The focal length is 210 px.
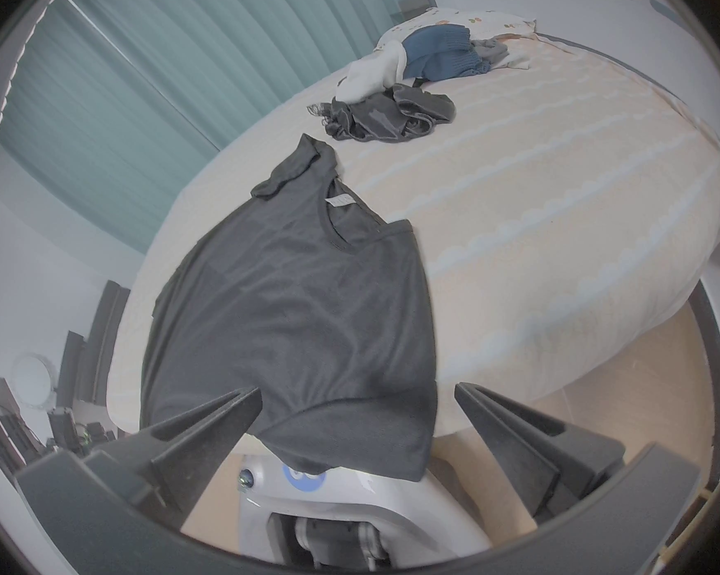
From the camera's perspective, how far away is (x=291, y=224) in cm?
27.7

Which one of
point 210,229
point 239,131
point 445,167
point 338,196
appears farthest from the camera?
point 239,131

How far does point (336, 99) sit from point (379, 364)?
449 mm

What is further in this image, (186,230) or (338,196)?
(186,230)

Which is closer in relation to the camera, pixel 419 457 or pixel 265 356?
pixel 419 457

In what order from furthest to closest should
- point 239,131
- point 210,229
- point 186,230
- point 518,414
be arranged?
point 239,131 > point 186,230 > point 210,229 > point 518,414

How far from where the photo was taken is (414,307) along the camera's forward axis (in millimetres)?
161

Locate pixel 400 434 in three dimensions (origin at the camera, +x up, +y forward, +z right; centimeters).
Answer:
(-10.3, 13.0, 2.9)

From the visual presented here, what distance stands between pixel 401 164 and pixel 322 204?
4.55 inches

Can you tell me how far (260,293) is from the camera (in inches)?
9.64

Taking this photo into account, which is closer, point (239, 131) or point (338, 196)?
point (338, 196)

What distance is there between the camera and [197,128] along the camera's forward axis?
3.427 ft

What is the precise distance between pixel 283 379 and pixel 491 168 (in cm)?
30.2

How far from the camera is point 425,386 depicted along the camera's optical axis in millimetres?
135

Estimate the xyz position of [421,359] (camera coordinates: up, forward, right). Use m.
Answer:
(-0.051, 0.144, 0.044)

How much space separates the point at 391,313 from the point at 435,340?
0.039 meters

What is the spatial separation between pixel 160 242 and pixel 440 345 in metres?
1.173

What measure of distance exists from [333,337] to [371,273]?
0.065m

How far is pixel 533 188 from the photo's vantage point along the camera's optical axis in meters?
0.160

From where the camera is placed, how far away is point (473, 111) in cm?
24.2

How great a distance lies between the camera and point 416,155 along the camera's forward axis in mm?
244

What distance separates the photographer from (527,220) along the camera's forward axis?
0.500ft

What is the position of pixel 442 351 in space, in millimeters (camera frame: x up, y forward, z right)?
(-46, 145, 60)
